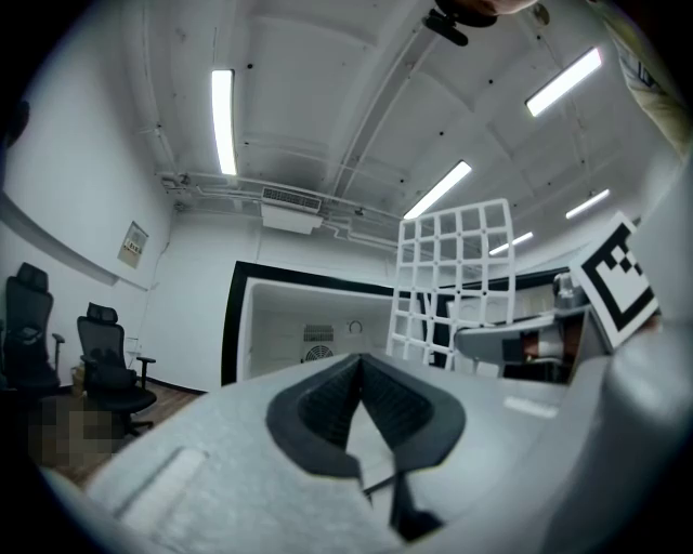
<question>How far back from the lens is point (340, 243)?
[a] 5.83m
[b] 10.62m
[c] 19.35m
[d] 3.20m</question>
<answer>d</answer>
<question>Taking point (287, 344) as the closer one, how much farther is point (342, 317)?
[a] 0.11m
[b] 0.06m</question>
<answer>a</answer>
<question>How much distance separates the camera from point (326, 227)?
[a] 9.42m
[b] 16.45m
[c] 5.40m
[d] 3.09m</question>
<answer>d</answer>
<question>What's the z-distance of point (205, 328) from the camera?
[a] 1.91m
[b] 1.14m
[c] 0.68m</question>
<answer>a</answer>
